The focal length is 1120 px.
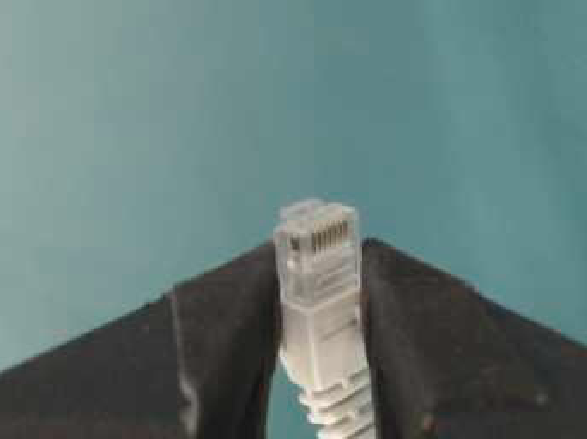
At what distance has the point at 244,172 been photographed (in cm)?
22.5

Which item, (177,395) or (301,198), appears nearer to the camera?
(177,395)

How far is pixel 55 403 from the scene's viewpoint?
0.09 metres

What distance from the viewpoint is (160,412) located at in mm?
85

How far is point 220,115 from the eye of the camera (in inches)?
8.86

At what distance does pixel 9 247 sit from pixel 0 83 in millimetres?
34

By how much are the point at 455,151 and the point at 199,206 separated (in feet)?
0.17

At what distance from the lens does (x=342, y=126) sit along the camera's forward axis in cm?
22.1

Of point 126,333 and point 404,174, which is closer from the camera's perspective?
point 126,333

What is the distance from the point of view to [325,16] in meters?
0.22

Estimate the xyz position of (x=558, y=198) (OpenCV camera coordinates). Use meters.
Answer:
(0.052, -0.004, 0.215)

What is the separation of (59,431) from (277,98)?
0.15 meters

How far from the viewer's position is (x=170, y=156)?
8.94 inches

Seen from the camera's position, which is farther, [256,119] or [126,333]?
[256,119]

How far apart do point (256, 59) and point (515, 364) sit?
137mm

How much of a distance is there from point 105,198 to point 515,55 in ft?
0.29

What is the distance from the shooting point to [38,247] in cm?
23.3

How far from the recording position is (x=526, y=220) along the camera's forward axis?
0.710ft

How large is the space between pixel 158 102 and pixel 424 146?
54mm

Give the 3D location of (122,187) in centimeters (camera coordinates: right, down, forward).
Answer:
(-3.5, -0.6, 22.9)

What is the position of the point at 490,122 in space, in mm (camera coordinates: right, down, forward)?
(38, -19, 216)
